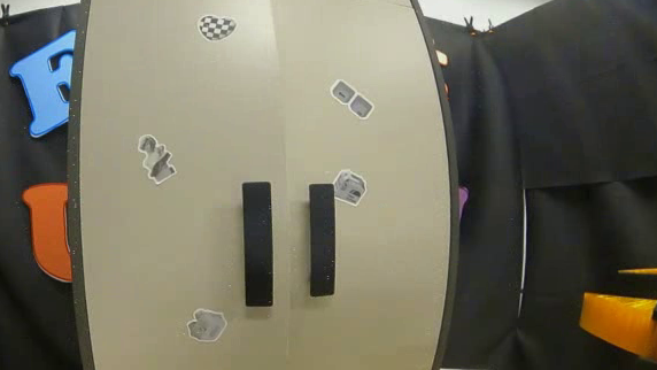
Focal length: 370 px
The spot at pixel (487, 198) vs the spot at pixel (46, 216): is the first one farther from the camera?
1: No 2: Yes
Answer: 2
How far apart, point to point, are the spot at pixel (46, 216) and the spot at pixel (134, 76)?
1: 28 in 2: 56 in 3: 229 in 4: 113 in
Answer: 1
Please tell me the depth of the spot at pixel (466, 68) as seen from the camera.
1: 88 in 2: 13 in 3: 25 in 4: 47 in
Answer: 4
